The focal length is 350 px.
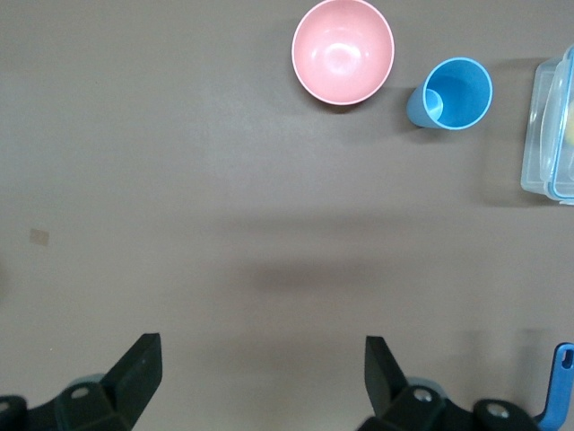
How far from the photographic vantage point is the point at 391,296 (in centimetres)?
55.5

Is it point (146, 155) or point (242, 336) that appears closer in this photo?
point (146, 155)

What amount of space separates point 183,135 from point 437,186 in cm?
39.3

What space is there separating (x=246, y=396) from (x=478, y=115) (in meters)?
0.550

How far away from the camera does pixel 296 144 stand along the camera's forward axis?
0.521 meters

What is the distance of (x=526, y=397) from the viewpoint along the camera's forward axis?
0.578 m

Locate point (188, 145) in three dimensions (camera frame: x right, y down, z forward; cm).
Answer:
(-15.2, -10.9, 52.4)

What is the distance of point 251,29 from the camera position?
0.498 m

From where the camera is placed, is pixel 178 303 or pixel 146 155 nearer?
pixel 146 155

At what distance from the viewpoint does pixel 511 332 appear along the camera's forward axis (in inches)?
22.10

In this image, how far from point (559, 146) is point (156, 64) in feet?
1.843

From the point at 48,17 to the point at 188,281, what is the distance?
0.439 meters

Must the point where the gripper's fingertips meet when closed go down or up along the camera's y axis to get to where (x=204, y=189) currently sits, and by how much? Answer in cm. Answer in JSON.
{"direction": "up", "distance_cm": 10.1}

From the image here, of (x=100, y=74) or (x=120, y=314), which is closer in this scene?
(x=100, y=74)

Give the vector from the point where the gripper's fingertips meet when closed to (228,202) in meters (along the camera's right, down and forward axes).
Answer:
(-0.083, -0.082, 0.372)

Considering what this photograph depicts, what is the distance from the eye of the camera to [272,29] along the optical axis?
1.633 ft

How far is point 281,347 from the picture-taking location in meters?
0.571

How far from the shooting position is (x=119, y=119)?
0.520 meters

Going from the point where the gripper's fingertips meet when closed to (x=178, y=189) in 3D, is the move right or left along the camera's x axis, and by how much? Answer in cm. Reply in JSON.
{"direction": "left", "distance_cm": 16.1}

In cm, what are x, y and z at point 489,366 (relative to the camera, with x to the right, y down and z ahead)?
(33.2, 24.9, 57.1)

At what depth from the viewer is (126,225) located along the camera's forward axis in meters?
0.544

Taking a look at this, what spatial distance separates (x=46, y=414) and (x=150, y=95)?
0.495 meters

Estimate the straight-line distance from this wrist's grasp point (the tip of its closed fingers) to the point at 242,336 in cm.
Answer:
43.3

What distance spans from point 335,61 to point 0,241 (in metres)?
0.592

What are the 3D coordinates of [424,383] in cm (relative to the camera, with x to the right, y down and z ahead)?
(22.7, 28.0, 57.7)
